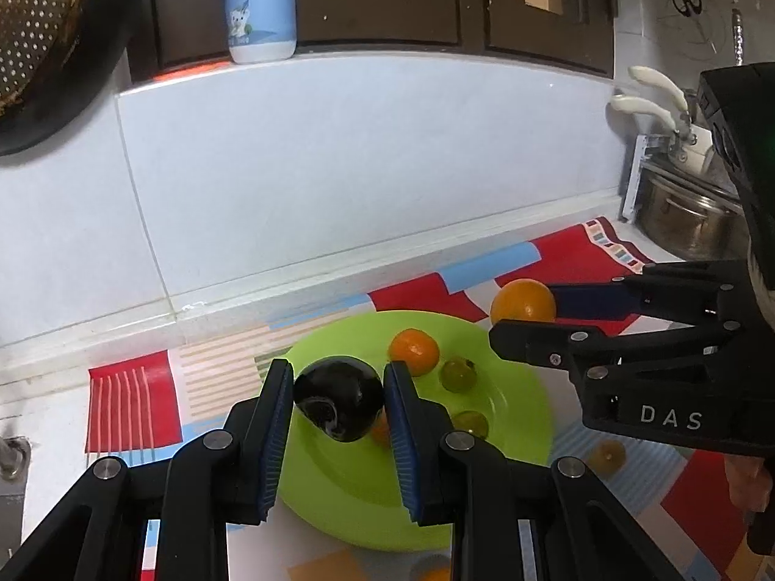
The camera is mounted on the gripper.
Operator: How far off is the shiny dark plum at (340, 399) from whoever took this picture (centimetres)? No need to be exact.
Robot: About 11 centimetres
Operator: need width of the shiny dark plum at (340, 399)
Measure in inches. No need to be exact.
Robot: About 1 inch
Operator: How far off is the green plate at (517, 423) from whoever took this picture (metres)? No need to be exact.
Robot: About 0.23 metres
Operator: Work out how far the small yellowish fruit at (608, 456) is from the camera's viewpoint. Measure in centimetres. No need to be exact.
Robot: About 18 centimetres
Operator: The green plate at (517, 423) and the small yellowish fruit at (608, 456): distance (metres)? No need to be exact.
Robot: About 0.08 metres
